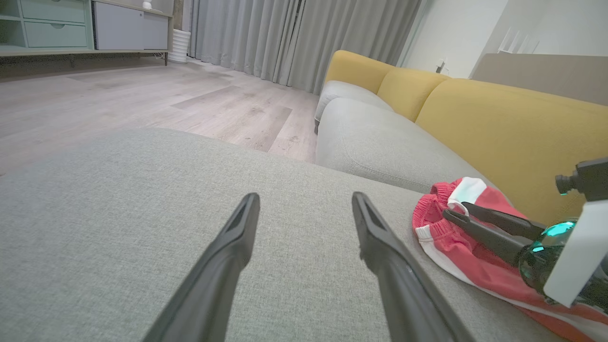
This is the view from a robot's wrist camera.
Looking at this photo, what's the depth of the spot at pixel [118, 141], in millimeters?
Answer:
Approximately 335 millimeters.
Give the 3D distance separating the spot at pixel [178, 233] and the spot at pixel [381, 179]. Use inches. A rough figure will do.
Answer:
About 20 inches apart.
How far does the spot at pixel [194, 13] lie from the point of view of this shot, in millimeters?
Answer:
I'd estimate 3046 millimeters.
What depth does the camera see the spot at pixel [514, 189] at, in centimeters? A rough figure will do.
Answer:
It's roughly 73 centimeters from the lens.
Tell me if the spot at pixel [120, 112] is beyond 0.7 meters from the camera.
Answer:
Yes
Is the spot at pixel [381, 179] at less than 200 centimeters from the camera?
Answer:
Yes
